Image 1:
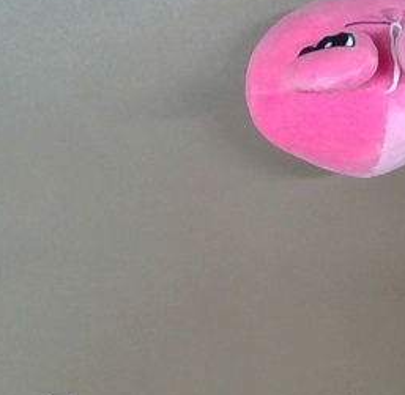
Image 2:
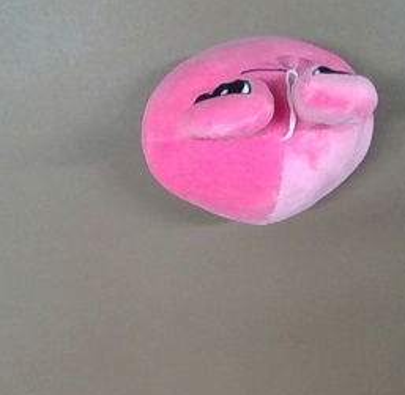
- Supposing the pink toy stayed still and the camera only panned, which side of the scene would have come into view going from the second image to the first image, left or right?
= left
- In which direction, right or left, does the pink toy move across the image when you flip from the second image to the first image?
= right
